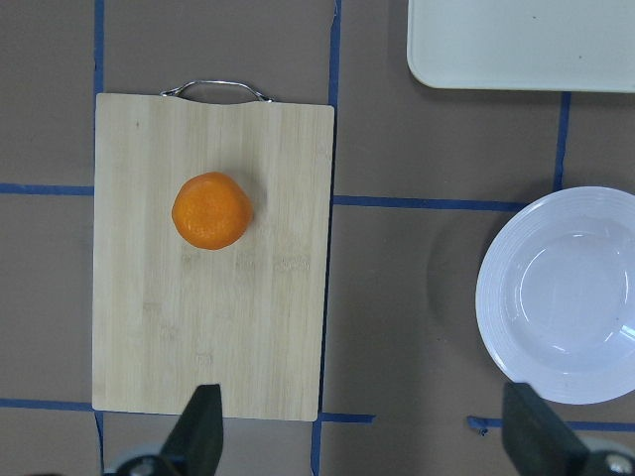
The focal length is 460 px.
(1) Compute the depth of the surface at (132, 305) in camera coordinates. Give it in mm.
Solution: Depth: 488 mm.
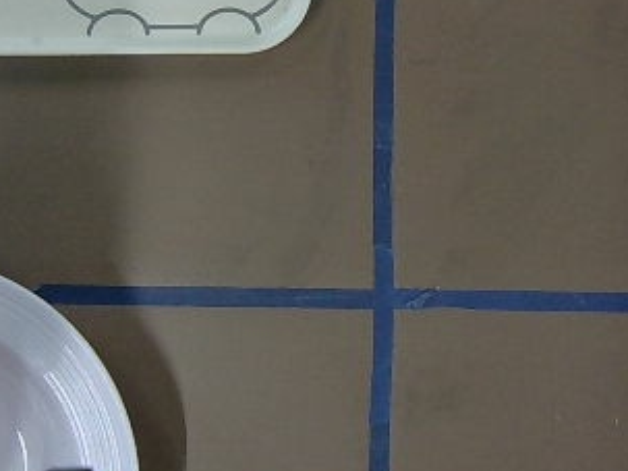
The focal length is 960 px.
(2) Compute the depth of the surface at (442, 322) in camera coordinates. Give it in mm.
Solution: Depth: 497 mm.
